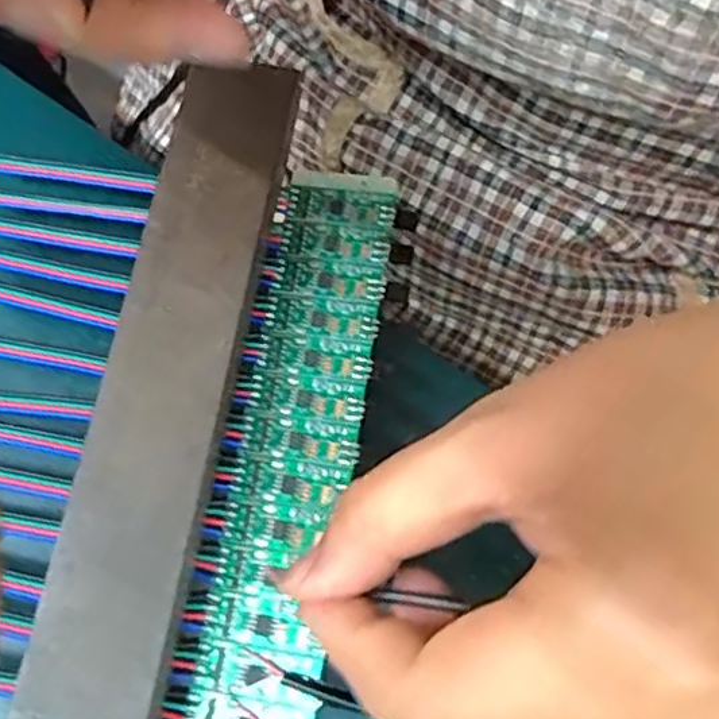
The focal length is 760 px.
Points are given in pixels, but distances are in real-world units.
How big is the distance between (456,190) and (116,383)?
5.33 inches

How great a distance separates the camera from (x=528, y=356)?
311mm

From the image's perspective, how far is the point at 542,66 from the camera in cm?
20.3

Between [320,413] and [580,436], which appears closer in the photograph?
[580,436]

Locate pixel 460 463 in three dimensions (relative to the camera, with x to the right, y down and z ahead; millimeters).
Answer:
(20, 21, 155)

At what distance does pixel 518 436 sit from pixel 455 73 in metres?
0.158

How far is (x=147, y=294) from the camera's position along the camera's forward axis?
19.9cm

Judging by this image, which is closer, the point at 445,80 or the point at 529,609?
the point at 529,609

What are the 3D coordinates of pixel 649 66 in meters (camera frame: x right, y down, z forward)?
(0.070, -0.071, 0.186)

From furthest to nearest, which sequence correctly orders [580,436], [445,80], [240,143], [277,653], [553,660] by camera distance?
1. [445,80]
2. [240,143]
3. [277,653]
4. [580,436]
5. [553,660]

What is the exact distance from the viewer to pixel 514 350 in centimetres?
31.2

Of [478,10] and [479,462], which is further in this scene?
[478,10]

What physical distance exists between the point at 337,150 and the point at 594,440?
0.170 metres

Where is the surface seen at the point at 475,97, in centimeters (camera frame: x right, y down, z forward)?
(4.0, -9.0, 26.3)

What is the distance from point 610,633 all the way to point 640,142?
0.183 metres

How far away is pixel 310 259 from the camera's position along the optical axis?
22.6cm

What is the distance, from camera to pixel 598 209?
25.5 cm

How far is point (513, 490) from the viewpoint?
14.4 centimetres

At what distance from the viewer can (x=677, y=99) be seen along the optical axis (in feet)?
0.631

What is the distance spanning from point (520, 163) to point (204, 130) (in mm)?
116

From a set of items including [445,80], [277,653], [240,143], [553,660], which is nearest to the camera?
[553,660]

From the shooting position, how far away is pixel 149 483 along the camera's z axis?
7.37 inches

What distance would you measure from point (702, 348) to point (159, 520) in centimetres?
12.7
